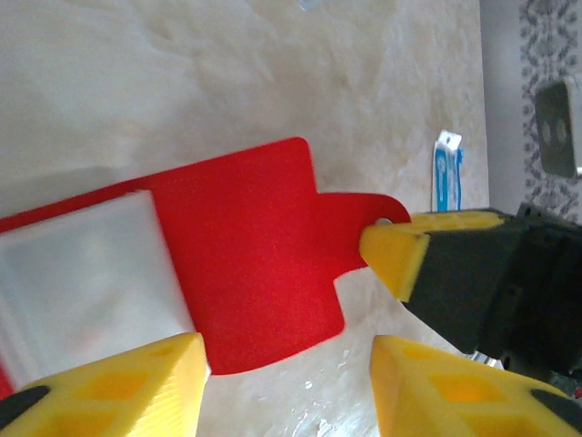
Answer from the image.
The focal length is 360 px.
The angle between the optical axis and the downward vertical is 47°.
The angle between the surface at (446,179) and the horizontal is 2°.
